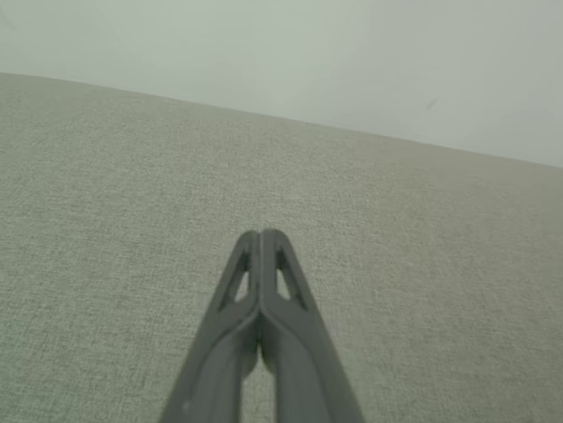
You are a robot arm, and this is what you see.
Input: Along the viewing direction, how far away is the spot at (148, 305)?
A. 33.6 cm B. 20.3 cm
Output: B.
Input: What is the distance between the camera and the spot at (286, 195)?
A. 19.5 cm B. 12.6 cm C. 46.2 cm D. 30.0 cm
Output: D.
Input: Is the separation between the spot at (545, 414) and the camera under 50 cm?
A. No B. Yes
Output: B.
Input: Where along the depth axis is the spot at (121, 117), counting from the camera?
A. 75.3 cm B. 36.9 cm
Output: B.
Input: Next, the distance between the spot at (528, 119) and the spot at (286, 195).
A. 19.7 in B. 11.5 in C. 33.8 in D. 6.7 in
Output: A.
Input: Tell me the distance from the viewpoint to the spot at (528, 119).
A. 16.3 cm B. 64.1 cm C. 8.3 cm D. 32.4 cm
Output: B.
